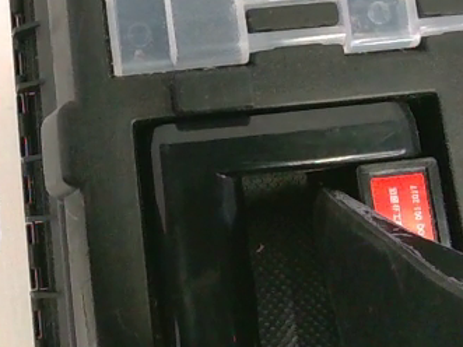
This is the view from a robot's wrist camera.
How far is it from the fingertips to the recessed handle at pixel (291, 335)?
4.7 cm

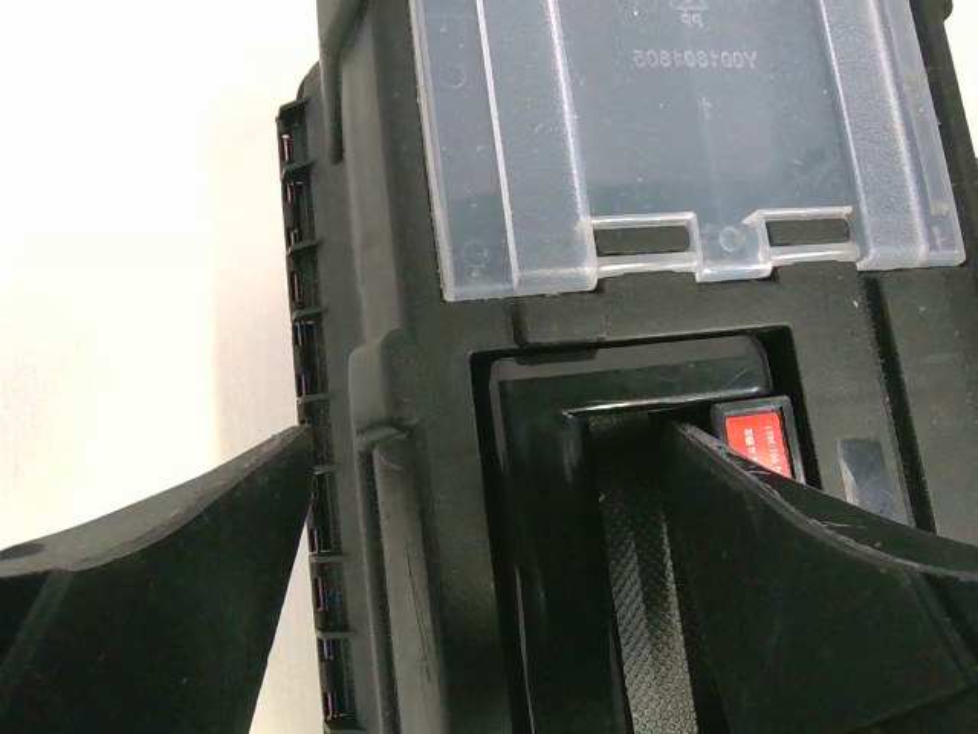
How far is it from the fingertips to the red-marked handle at pixel (553, 535)?
2.9 cm

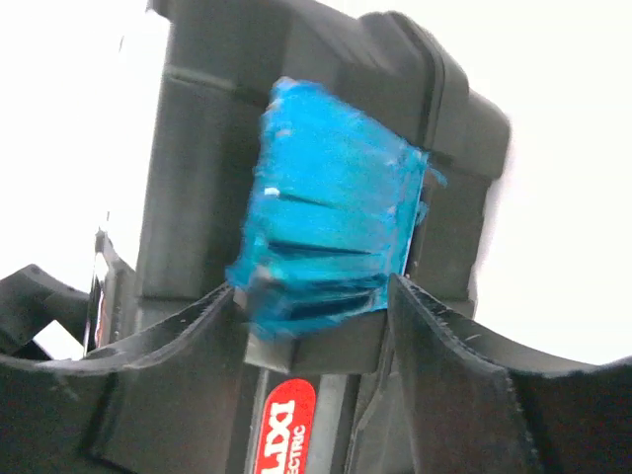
How far is it from the fingertips to the blue latch at pixel (331, 227)?
2.2 cm

